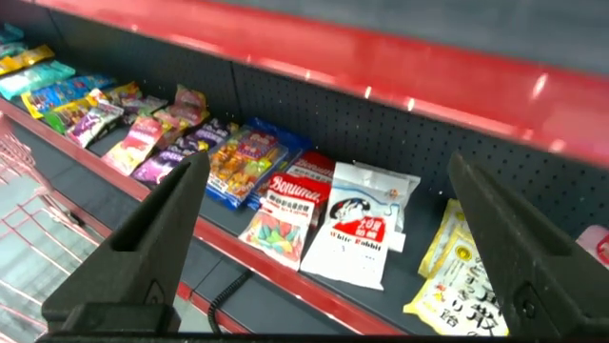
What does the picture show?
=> A gripper's dark jaws face a black store shelf with red edges, holding a row of colourful candy and snack bags, with part of a shopping cart at the left.
Point (567, 101) vs the white packet located at (366, 224), which is nearer the lens?
=> point (567, 101)
Roughly how far is point (567, 101) from point (461, 230) in the actual scene? (Unit: m) Just the number.
=> 0.442
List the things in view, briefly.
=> Candy bags, black shelf with red edges, pegboard back, gripper jaws, black cable, part of a cart
Measure the straight-line distance from point (279, 315) to the white packet located at (366, 224). (Unit: m) Just the number.
=> 0.469
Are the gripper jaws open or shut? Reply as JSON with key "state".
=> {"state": "open"}
Estimate depth: point (279, 315). (Unit: m) Just the number.
=> 0.863
